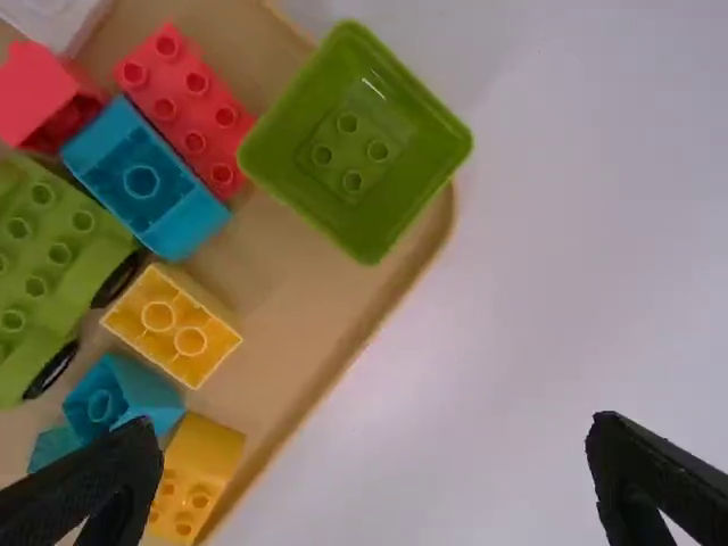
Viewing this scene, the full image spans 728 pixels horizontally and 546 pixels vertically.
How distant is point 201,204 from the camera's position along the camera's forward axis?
0.582ft

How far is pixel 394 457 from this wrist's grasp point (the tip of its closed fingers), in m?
0.162

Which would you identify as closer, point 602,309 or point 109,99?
point 109,99

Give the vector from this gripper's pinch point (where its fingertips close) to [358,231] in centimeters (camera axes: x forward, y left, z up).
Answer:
(7.6, 0.6, 5.2)

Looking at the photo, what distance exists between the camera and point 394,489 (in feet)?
0.812

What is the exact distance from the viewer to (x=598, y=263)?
0.780ft

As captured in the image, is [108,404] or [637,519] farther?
[108,404]

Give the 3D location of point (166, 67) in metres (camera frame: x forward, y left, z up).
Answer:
(0.171, 0.081, 0.082)

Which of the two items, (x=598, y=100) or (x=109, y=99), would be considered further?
(x=598, y=100)

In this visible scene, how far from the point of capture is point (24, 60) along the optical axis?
0.150 m

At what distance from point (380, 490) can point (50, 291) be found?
188mm

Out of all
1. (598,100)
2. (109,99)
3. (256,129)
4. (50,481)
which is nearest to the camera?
(50,481)

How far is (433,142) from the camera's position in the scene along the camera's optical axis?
17.0 cm

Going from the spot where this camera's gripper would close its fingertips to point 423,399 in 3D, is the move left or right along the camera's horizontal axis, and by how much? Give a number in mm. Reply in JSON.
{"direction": "right", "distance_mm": 26}

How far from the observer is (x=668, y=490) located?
0.070m

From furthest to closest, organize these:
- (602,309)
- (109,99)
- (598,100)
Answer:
(602,309) → (598,100) → (109,99)

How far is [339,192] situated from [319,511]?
17.6 centimetres

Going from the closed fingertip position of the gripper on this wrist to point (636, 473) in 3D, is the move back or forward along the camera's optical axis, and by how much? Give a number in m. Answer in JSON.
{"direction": "back", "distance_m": 0.017}

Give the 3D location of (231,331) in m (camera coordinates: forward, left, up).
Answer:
(0.188, 0.060, -0.023)

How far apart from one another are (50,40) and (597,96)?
9.34 inches

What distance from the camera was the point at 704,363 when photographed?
264mm

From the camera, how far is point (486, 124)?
0.212 m

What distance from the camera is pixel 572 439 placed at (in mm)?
260

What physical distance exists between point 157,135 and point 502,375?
0.202 m

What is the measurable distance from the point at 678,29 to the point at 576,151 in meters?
0.077

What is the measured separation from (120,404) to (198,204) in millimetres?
93

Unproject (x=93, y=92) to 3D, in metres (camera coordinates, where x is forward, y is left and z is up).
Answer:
(0.166, 0.105, 0.070)
